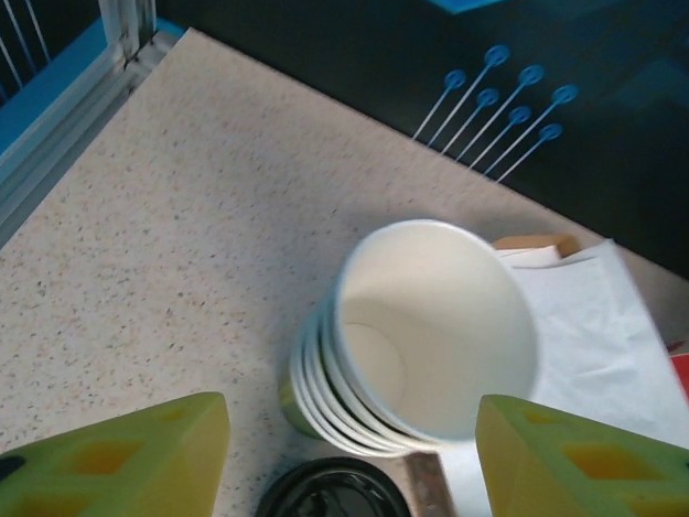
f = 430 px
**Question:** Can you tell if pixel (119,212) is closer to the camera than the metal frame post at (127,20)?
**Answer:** yes

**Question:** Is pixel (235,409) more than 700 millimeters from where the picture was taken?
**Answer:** no

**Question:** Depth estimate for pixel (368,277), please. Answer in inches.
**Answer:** Pixel (368,277) appears at a camera distance of 7.9 inches.

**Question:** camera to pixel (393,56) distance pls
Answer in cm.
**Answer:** The estimated depth of pixel (393,56) from the camera is 40.5 centimeters.

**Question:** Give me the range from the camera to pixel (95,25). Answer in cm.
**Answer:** Along the camera's viewing axis, pixel (95,25) is 41.6 centimeters out.

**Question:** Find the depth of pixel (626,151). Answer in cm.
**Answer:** From where the picture was taken, pixel (626,151) is about 41.5 centimeters away.

